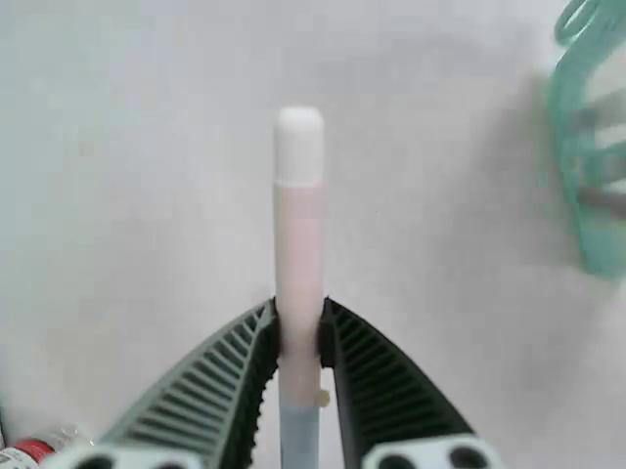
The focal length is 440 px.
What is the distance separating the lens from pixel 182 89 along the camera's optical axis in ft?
0.995

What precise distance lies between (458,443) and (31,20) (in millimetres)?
392

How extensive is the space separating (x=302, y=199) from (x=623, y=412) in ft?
0.855

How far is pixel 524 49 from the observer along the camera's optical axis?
25.4cm

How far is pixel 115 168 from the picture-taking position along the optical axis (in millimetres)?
320

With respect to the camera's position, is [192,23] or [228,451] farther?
[192,23]

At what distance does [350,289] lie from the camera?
0.287 m

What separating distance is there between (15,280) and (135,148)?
14.9 centimetres

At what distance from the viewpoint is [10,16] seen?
1.078 ft

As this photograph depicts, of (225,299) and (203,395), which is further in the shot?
(225,299)

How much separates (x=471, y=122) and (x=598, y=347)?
15.2 centimetres

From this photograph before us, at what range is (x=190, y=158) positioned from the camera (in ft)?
1.006

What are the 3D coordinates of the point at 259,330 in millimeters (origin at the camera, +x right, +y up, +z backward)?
(-14, -25, -116)

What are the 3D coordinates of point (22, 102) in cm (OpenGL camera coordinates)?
(-22.0, 10.1, -33.4)

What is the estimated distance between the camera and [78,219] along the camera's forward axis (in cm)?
33.1

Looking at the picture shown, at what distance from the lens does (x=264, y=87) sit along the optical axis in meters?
0.290

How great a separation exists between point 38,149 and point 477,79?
31.4 cm

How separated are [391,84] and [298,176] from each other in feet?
0.602

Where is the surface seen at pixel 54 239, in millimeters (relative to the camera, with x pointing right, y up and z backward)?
(-198, -3, -337)

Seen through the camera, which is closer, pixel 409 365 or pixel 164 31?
pixel 409 365

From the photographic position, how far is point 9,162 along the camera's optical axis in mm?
341
